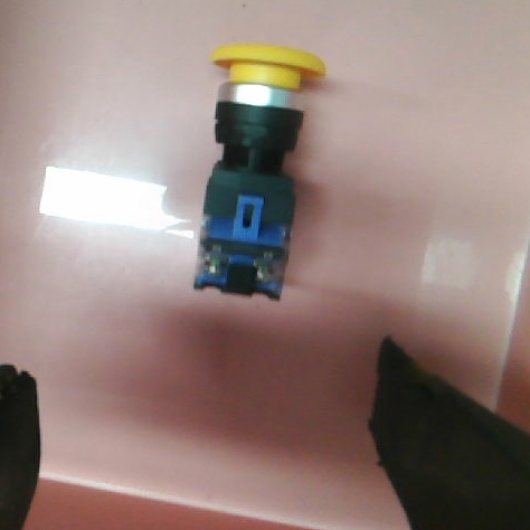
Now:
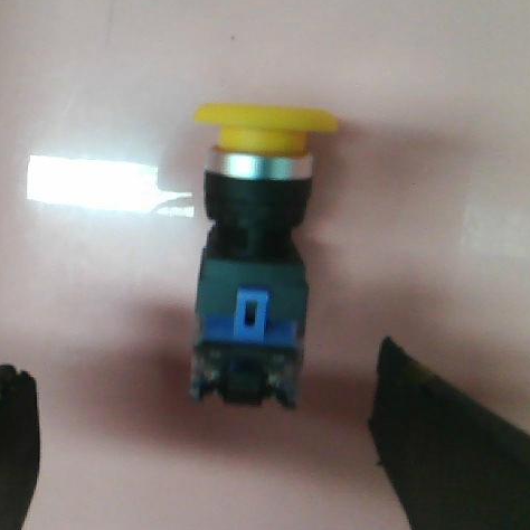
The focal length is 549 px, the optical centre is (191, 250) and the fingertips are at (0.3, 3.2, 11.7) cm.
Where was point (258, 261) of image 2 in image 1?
[256, 173]
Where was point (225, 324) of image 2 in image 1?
[226, 226]
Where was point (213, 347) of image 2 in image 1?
[215, 243]
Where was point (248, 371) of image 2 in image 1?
[243, 266]
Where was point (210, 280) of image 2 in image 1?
[217, 186]
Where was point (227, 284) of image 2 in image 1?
[230, 191]
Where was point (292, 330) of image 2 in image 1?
[281, 233]
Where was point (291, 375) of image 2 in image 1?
[278, 275]
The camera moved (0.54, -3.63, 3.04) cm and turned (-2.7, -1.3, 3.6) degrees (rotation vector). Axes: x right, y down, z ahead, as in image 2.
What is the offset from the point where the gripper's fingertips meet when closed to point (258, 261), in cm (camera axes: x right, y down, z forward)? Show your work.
Same point in image 1: (256, 173)
Lens distortion: small
Corrected for the turn = (256, 173) rotated by (2.7, 1.3, -3.6) degrees = (263, 142)
Shift in y = 142 − 261 = -119 px
Pixels from centre = 142 − 250 = -108 px
Depth = (focal length × move down − pixels from centre × move ahead) / shift = (549 × (-3.63) − (-108) × 3.04) / (-119) = (-1992.87 − (-328.32)) / (-119) = -1664.55 / (-119) = 14.0 cm
Right of the camera = (x − centre x) × depth / focal length = (258 − 191) × 14.0 / 549 = 1.7 cm
Down from the camera = (y − centre y) × depth / focal length = (261 − 250) × 14.0 / 549 = 0.3 cm
From the fingertips = (right, down, depth) − fingertips = (1.7, 0.3, 14.0) − (0.3, 3.2, 11.7) = (1.4, -2.9, 2.3) cm
Between the fingers? no
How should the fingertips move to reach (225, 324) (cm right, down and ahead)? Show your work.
Same point in image 1: (226, 226)
Lens distortion: small
Corrected for the turn = (226, 226) rotated by (2.7, 1.3, -3.6) degrees = (236, 197)
Shift in y = 197 − 324 = -127 px
Pixels from centre = 197 − 250 = -53 px
Depth = (focal length × move down − pixels from centre × move ahead) / shift = (549 × (-3.63) − (-53) × 3.04) / (-127) = (-1992.87 − (-161.12)) / (-127) = -1831.75 / (-127) = 14.4 cm
Right of the camera = (x − centre x) × depth / focal length = (225 − 191) × 14.4 / 549 = 0.9 cm
Down from the camera = (y − centre y) × depth / focal length = (324 − 250) × 14.4 / 549 = 1.9 cm
From the fingertips = (right, down, depth) − fingertips = (0.9, 1.9, 14.4) − (0.3, 3.2, 11.7) = (0.6, -1.3, 2.7) cm
Between the fingers? no
